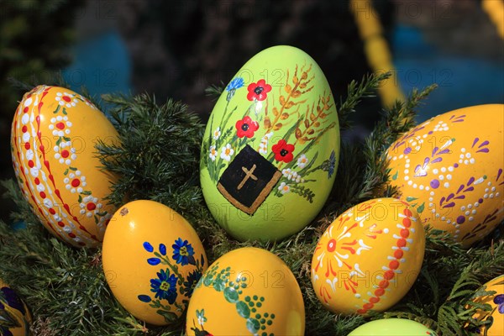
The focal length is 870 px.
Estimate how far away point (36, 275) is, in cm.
40.9
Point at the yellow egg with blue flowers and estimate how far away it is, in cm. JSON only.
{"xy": [152, 260], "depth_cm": 36.9}
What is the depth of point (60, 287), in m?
0.411
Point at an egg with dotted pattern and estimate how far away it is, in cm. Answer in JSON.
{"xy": [63, 163], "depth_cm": 39.7}
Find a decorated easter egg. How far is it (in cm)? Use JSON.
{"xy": [270, 146], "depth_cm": 39.0}
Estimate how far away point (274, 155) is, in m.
0.391
